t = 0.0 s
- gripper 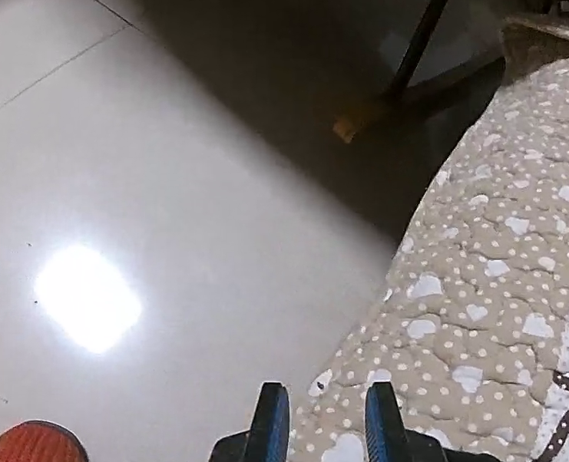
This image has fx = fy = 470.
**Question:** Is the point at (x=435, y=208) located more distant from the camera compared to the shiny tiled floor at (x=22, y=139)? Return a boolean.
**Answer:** false

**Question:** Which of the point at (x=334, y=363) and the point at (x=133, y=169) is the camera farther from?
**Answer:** the point at (x=133, y=169)

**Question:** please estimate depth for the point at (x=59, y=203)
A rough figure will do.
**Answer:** 0.51 m

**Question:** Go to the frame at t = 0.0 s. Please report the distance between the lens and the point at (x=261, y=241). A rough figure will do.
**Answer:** 0.55 m

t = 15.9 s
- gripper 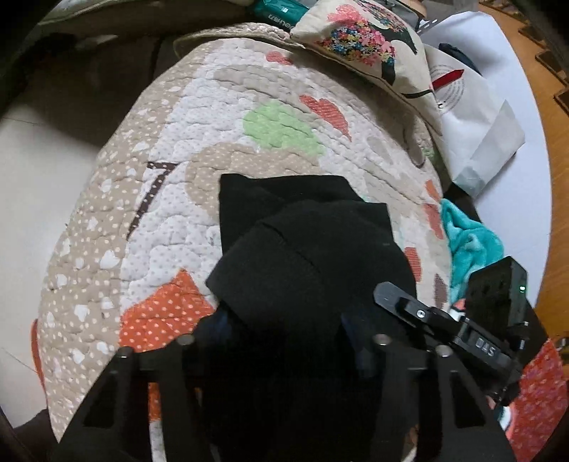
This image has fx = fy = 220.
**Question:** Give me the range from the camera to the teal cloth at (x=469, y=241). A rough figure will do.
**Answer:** 0.35 m

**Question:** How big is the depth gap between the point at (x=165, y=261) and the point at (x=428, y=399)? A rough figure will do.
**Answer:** 0.07 m

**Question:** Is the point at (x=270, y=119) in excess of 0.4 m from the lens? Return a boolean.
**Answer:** false

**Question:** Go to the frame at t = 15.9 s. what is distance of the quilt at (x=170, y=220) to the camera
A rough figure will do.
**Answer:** 0.12 m

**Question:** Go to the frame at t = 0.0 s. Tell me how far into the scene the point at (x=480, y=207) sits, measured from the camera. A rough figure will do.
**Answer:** 0.24 m

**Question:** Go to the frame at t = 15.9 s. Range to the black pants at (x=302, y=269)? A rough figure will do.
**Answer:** 0.13 m

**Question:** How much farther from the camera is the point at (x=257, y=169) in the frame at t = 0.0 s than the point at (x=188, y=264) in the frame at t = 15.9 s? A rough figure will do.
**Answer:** 0.47 m

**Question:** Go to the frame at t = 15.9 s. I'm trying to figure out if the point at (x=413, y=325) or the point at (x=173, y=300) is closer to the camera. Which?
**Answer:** the point at (x=173, y=300)

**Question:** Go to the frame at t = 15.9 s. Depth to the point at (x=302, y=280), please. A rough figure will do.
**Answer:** 0.13 m

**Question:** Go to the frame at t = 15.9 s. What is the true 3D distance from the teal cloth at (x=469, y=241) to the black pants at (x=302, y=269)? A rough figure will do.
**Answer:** 0.46 m

